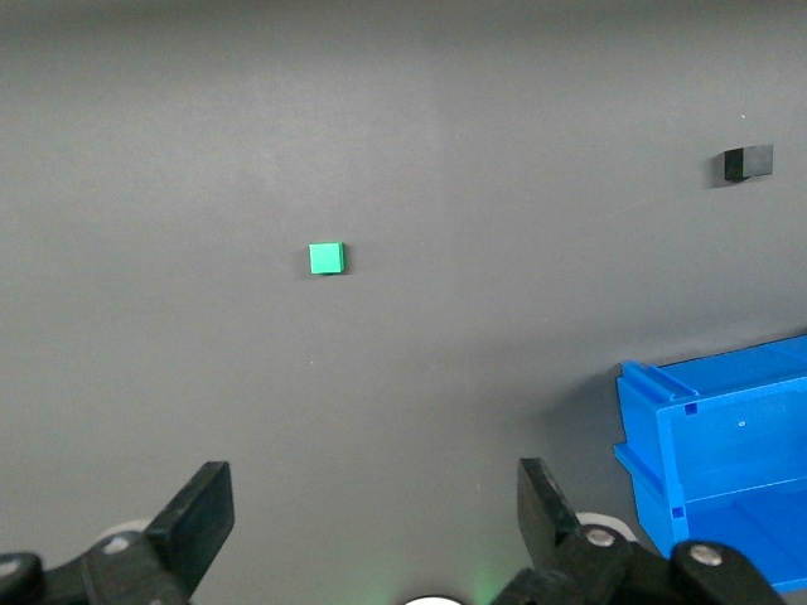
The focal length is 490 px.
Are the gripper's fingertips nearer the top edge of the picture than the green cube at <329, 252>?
No
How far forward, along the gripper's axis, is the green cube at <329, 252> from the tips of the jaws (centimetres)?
43.2 centimetres
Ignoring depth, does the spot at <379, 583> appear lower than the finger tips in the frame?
Yes
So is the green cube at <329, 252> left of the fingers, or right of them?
Left
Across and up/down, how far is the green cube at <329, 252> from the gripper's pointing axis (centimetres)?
8.4 centimetres left, 9.1 centimetres up
